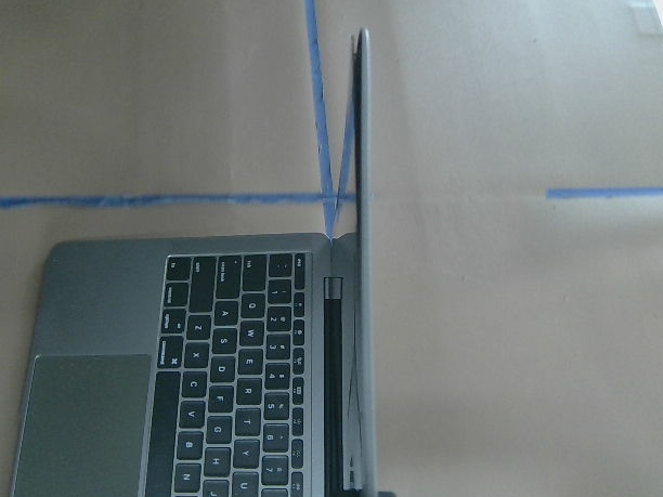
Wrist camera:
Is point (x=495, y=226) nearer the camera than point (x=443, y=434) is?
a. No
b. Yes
a
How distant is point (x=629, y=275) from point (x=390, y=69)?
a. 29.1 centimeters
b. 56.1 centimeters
a
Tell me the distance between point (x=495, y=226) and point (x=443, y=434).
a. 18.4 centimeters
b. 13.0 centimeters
a
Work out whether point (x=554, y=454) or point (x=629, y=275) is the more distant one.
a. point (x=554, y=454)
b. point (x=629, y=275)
b
